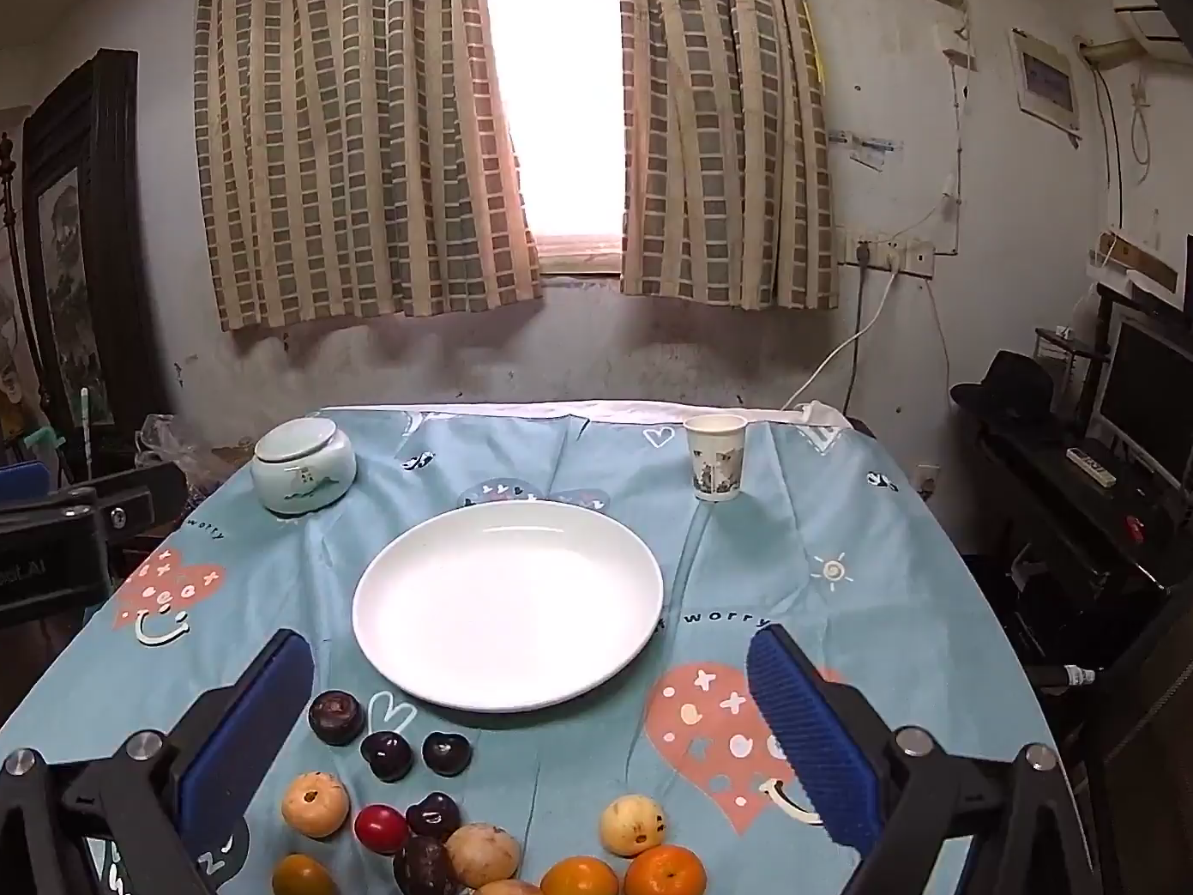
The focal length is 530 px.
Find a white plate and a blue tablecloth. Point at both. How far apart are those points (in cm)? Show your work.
White plate: at (400, 650), depth ≈ 40.1 cm
Blue tablecloth: at (882, 538), depth ≈ 44.2 cm
Gap across the image ≈ 46.3 cm
Depth gap = 44.2 − 40.1 = 4.1 cm
Total distance = √(gap across the image² + depth gap²) = √(46.3² + 4.1²) = 46.5 cm
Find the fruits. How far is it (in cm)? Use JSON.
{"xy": [463, 865], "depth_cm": 23.0}
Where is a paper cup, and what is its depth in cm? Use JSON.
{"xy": [715, 458], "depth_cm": 53.4}
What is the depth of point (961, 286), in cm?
90.8
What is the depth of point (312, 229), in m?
1.133
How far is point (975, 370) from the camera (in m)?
0.986
